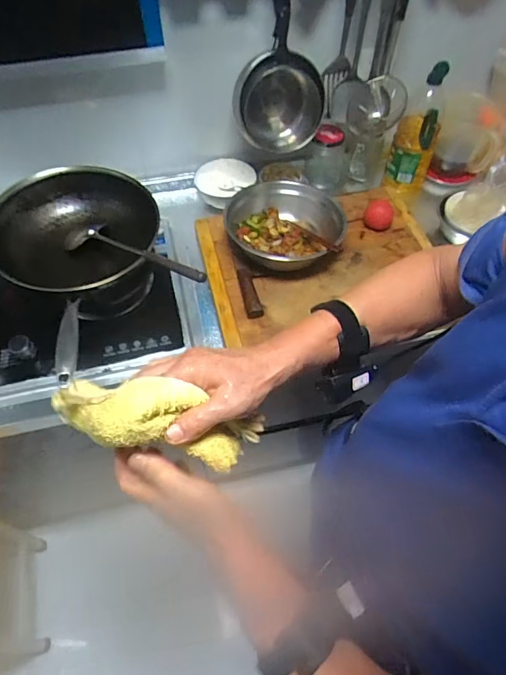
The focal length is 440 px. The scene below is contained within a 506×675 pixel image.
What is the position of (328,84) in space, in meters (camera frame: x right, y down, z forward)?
(0.161, -0.539, 0.944)

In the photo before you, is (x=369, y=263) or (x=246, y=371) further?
(x=369, y=263)

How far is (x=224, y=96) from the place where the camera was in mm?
1043

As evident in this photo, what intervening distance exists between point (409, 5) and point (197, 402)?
0.911 meters

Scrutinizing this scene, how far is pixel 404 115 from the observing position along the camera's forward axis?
98.3 cm

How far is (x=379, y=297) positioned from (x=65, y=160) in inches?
39.30

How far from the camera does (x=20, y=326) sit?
1094 millimetres

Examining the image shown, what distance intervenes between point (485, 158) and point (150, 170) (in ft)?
2.624

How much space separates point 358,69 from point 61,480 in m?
1.180

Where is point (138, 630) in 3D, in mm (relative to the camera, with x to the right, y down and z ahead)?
(-359, 920, 1391)

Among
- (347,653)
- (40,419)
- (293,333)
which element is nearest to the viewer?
(347,653)

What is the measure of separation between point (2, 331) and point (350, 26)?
1.021 m

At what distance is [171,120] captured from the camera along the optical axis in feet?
3.548

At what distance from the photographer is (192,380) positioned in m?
0.402

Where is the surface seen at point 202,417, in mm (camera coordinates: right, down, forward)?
(-44, 70, 388)

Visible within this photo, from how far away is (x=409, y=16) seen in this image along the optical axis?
34.30 inches

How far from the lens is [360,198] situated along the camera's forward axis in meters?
1.036

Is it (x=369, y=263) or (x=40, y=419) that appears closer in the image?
(x=40, y=419)

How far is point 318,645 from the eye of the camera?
1.176 ft

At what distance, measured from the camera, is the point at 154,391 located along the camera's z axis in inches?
15.10

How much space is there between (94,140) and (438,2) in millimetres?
805

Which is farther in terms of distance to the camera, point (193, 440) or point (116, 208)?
point (116, 208)

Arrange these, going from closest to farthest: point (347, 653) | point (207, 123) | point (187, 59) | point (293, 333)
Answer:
point (347, 653), point (293, 333), point (187, 59), point (207, 123)
